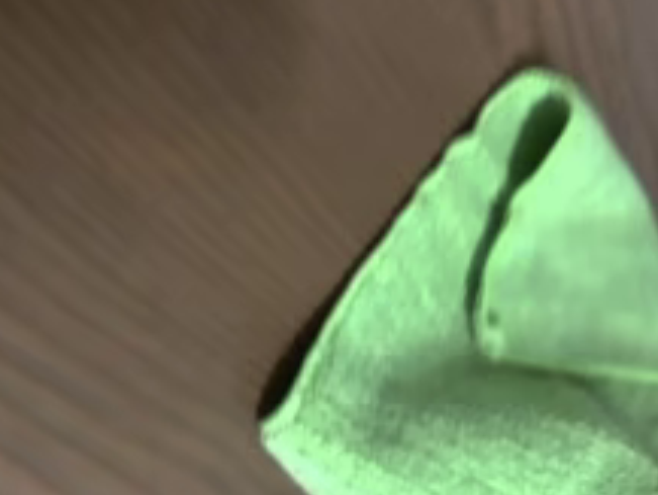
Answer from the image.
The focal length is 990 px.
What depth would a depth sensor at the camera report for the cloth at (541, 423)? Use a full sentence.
The distance between the lens and the cloth at (541, 423) is 0.324 m.
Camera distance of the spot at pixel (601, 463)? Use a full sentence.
Judging by eye, the spot at pixel (601, 463) is 0.328 m from the camera.
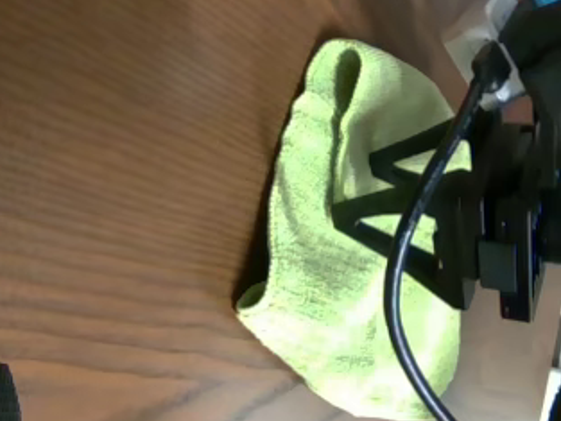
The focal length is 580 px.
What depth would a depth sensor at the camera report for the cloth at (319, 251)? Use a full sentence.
The distance between the lens and the cloth at (319, 251) is 0.308 m.
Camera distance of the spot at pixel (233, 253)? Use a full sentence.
Judging by eye, the spot at pixel (233, 253) is 0.265 m from the camera.
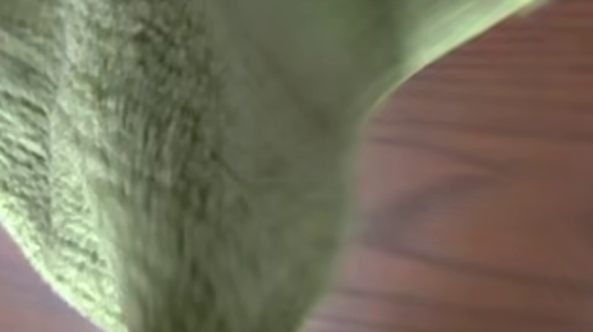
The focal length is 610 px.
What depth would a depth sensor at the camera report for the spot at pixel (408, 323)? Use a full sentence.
The distance between the lens and the spot at pixel (408, 323) is 0.304 m.
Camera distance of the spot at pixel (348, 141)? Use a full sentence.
Judging by eye, the spot at pixel (348, 141) is 0.253 m from the camera.
